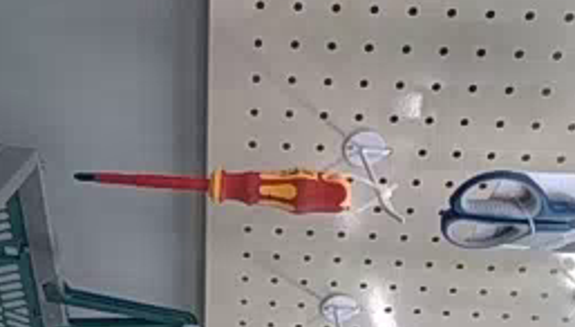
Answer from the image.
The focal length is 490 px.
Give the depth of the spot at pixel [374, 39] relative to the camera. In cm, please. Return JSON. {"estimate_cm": 38.8}
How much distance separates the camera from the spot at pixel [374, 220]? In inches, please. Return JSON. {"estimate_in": 18.2}
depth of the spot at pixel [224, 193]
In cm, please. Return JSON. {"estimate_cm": 35.4}
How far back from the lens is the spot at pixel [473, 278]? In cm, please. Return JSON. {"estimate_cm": 49.8}
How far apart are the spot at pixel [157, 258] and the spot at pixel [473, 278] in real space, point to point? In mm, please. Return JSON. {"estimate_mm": 314}
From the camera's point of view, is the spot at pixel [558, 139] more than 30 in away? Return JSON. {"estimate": false}
